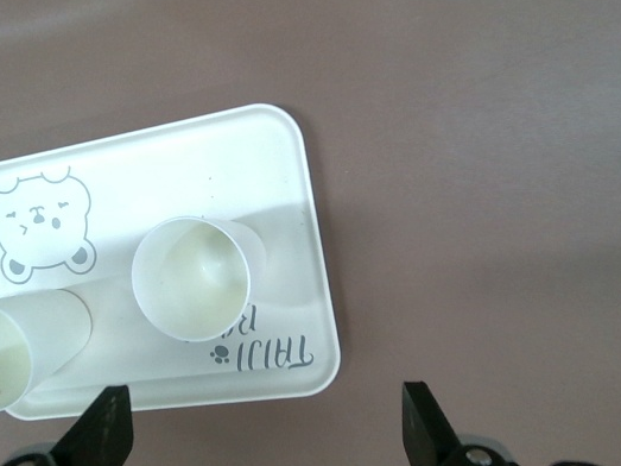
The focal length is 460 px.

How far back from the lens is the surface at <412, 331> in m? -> 0.342 m
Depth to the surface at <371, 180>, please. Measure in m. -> 0.335 m
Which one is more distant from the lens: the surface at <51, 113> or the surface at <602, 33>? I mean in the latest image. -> The surface at <51, 113>
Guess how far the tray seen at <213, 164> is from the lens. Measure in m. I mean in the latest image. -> 0.349 m
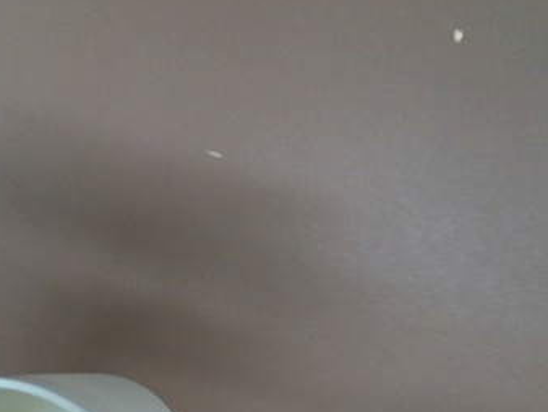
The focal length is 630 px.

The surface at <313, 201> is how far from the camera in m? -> 0.306 m
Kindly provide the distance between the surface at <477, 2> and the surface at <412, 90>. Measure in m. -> 0.049 m
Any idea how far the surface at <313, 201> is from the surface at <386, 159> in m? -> 0.039 m
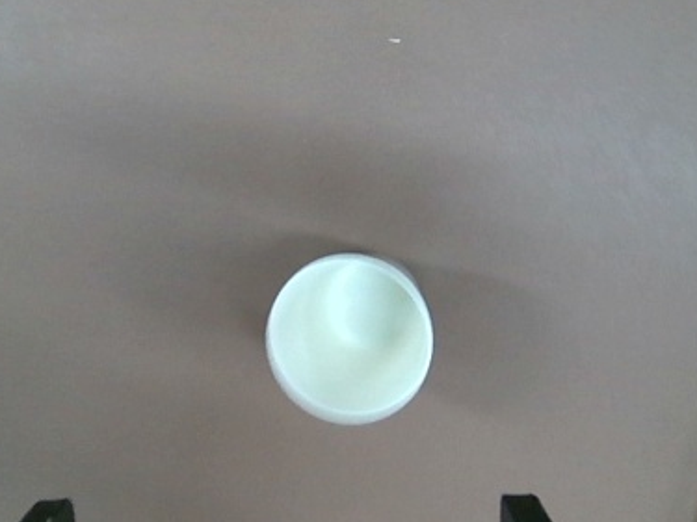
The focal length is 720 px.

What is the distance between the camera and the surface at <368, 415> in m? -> 0.328 m
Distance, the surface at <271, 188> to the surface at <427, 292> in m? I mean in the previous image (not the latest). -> 0.089 m
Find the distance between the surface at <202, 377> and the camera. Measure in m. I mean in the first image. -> 0.369 m
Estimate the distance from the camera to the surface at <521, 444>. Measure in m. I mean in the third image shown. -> 0.399 m
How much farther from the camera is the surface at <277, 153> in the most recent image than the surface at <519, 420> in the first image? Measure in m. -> 0.061 m
